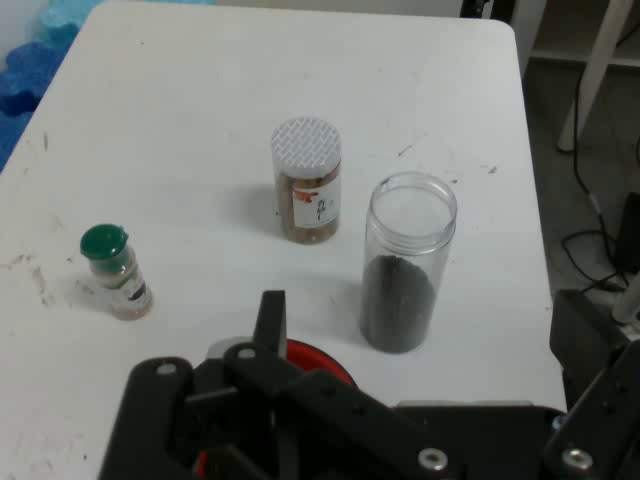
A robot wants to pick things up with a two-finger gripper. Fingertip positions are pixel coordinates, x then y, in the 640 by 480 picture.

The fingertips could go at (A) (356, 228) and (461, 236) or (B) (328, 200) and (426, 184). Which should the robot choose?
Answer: A

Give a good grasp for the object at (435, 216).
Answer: [[352, 224], [466, 243]]

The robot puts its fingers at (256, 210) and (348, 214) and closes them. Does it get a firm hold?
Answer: No

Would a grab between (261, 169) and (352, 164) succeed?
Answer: Yes

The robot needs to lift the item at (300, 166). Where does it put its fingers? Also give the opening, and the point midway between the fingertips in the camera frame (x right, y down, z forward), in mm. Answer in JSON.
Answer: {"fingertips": [[262, 167], [351, 163]], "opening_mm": 83, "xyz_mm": [-13, -69, 565]}

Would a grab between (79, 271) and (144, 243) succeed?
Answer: Yes

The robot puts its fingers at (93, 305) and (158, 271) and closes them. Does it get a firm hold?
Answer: No

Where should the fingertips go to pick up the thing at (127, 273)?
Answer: [[80, 278], [147, 246]]

